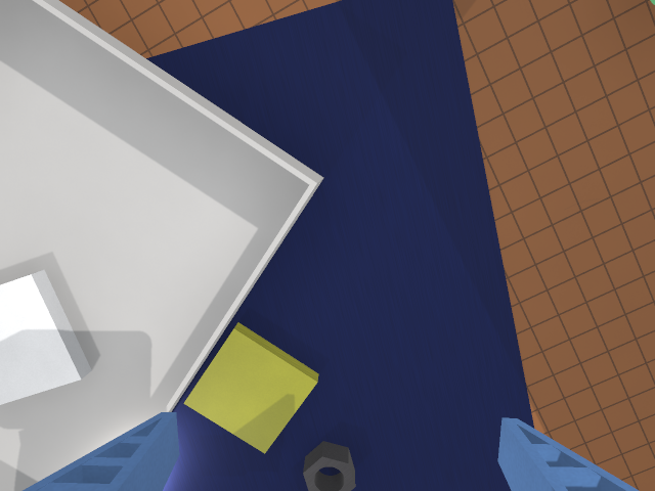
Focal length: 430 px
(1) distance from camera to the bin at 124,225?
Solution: About 22.2 centimeters from the camera.
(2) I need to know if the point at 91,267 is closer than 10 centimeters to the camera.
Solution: No
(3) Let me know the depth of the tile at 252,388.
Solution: It's 23.1 centimeters away.
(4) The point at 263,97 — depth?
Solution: The camera is 21.1 centimeters from the point at 263,97.
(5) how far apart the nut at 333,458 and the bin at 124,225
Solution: I'd say 16.6 centimeters.
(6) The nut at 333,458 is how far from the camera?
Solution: Estimated at 23.3 centimeters.
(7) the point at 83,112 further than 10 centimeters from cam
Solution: Yes
